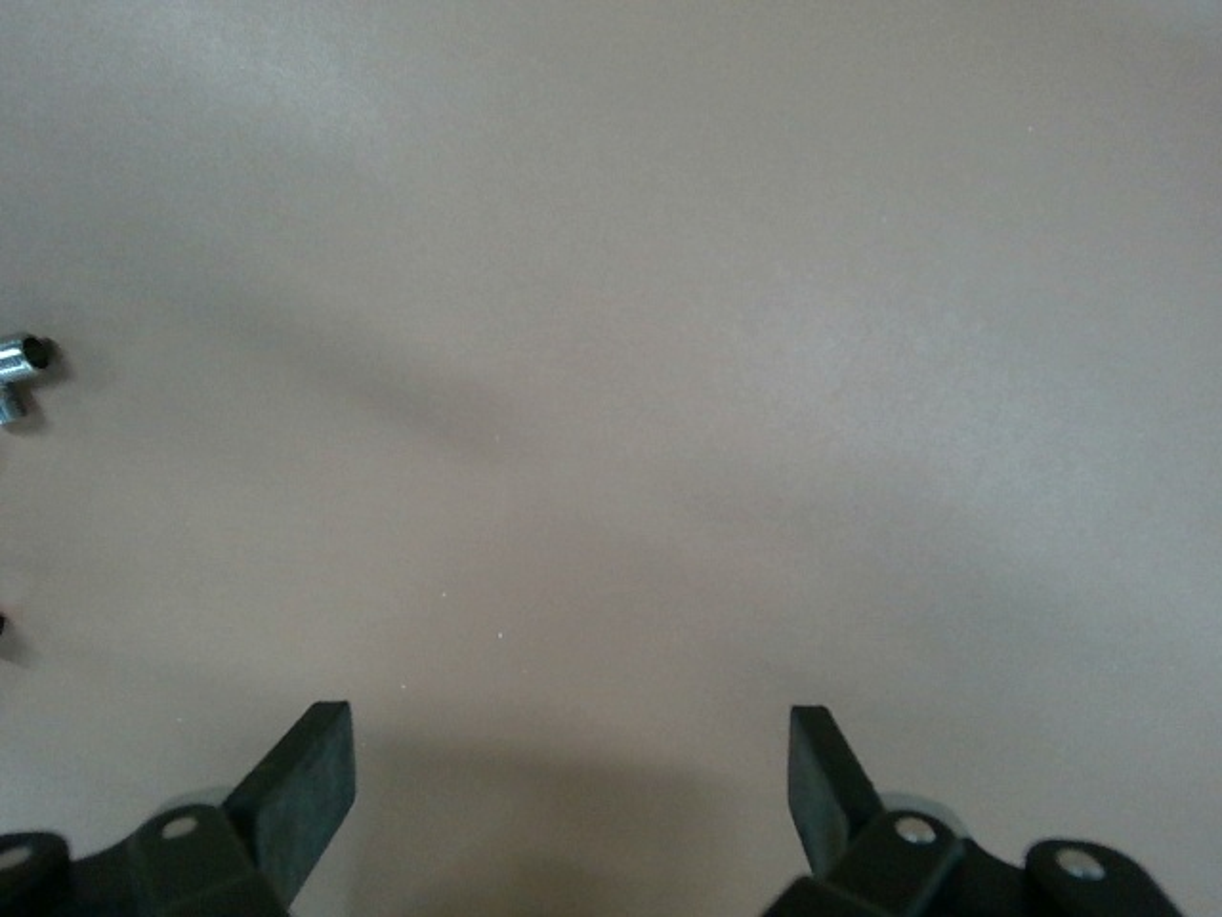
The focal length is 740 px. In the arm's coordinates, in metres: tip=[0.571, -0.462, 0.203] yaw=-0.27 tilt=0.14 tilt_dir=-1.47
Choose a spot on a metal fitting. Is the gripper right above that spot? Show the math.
Metal fitting: pixel (23, 352)
Going straight down, the gripper lands at: (574, 501)
Error right in the image ≈ -0.240 m
Error up in the image ≈ 0.080 m
Image right, in the arm's axes = (cos(yaw), sin(yaw)) = (cos(-0.27), sin(-0.27)) = (0.964, -0.267)
Image up, in the arm's axes = (-sin(yaw), cos(yaw)) = (0.267, 0.964)
Move = error right × image right + error up × image up = -0.240 × (0.964, -0.267) + 0.080 × (0.267, 0.964) = (-0.210, 0.141) m
New position = tip + move = (0.571, -0.462) + (-0.210, 0.141) = (0.361, -0.321) m
Length of the move = √((-0.210)² + 0.141²) = 0.253 m
Lined up (within 0.02 m)? 0.253 ≥ 0.02, so no
